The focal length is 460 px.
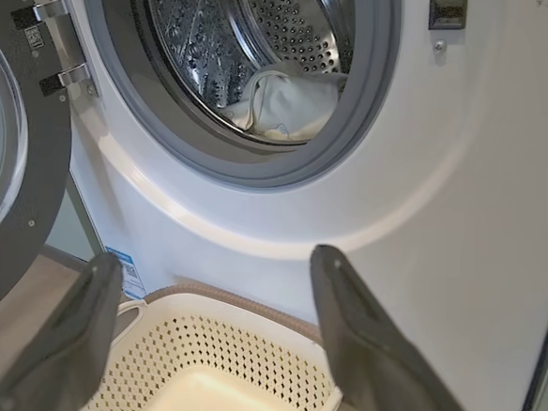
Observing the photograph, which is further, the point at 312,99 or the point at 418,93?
the point at 312,99

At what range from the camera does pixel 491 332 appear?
40.6 centimetres

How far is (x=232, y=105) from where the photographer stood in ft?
1.895

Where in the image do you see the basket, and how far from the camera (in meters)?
(201, 356), 0.658 meters

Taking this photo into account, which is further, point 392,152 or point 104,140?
point 104,140

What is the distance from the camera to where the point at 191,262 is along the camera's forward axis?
23.80 inches

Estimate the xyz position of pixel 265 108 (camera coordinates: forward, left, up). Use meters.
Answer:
(0.555, 0.012, 0.117)

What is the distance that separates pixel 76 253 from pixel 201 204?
0.401 metres

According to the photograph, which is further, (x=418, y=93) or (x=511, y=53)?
(x=418, y=93)

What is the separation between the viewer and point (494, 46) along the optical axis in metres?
0.288

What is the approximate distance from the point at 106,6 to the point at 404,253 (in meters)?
0.380

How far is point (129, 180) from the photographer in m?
0.567

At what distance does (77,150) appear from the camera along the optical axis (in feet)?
1.993

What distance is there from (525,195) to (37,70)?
0.472 metres

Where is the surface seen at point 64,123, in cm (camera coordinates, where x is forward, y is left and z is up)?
(51.9, 24.9, 9.8)

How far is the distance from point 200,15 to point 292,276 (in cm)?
42.4

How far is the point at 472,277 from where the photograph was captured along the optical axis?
1.261ft

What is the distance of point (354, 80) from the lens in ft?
1.170
